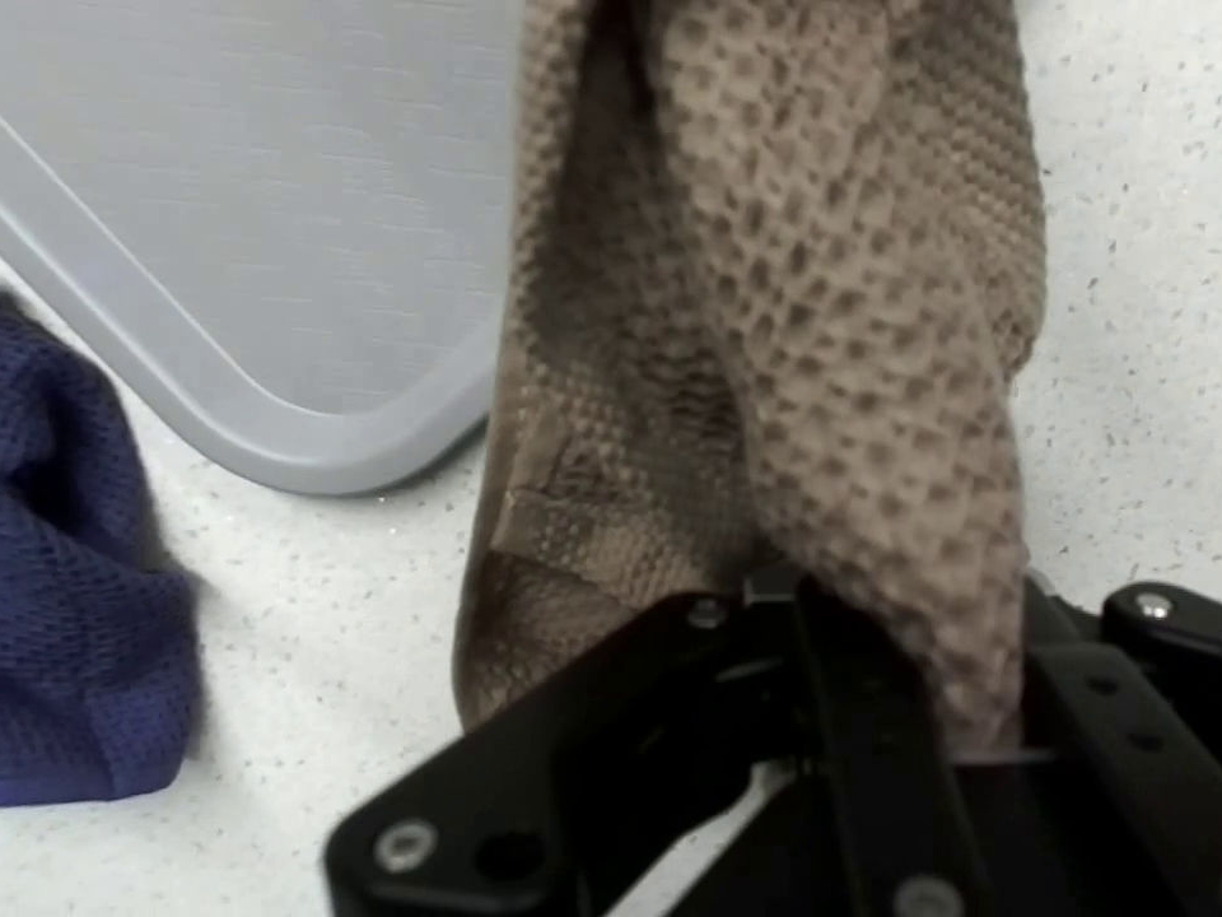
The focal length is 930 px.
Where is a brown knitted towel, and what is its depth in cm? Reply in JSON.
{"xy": [775, 294], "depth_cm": 11.0}
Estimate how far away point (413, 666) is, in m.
0.30
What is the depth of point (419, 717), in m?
0.31
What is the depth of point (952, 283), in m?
0.11
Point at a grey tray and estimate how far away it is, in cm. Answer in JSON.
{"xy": [222, 161], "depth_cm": 25.9}
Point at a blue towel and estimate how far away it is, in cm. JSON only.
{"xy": [35, 645], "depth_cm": 26.9}
